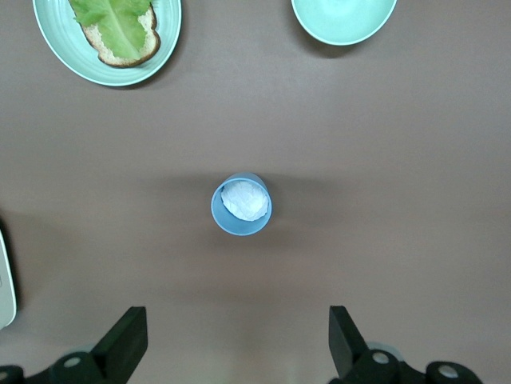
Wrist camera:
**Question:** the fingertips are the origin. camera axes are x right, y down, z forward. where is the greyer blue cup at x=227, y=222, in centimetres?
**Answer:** (-3.2, -2.5, 27.1)

